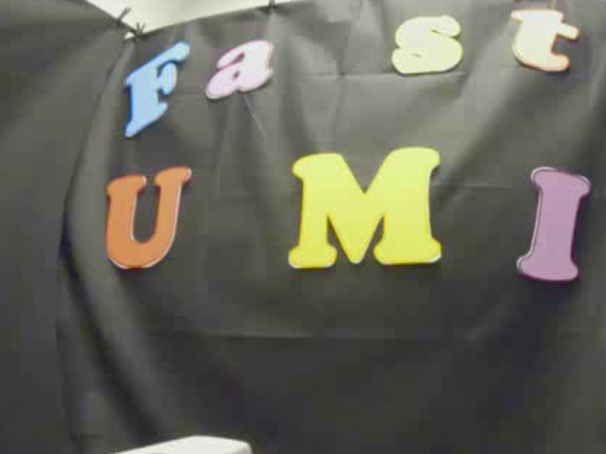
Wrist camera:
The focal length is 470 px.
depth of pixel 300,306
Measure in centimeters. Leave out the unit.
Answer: 125.9
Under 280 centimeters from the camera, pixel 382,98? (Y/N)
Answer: Y
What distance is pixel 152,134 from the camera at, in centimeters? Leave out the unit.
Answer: 161.3
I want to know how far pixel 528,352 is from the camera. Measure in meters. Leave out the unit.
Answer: 1.021
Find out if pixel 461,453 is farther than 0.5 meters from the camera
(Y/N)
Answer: Y
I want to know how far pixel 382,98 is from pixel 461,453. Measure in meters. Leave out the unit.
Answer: 1.149
